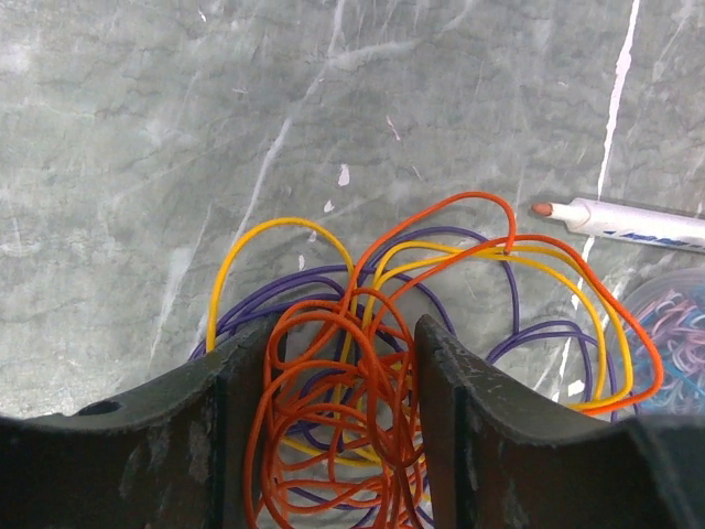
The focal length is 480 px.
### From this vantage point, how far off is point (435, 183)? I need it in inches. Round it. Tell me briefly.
In this image, the depth of point (435, 183) is roughly 6 in.

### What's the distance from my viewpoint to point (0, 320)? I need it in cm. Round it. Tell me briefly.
The depth of point (0, 320) is 13 cm.

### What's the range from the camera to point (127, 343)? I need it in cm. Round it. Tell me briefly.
Looking through the camera, point (127, 343) is about 14 cm away.

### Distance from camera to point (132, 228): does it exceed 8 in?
no

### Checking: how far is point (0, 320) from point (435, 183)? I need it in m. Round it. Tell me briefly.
Straight-line distance, point (0, 320) to point (435, 183): 0.14 m.

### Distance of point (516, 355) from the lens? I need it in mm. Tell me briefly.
Point (516, 355) sits 181 mm from the camera.

